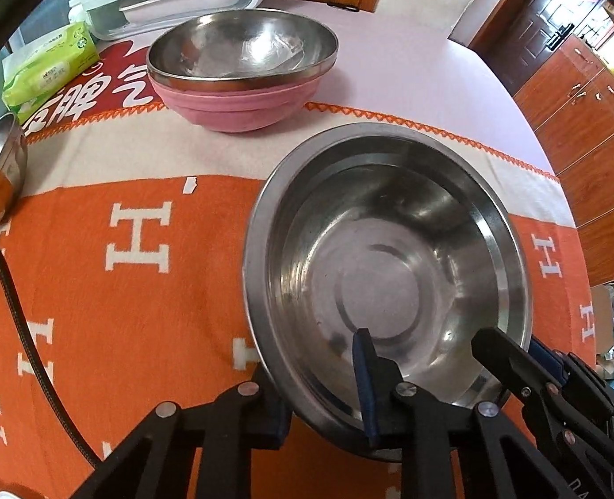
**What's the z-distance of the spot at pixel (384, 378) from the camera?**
approx. 3.2 inches

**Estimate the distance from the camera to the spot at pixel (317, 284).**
approx. 5.5 inches

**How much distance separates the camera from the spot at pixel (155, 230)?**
approx. 5.7 inches

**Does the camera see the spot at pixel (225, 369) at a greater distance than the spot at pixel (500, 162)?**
nope

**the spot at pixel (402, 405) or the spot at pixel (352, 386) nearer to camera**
the spot at pixel (402, 405)

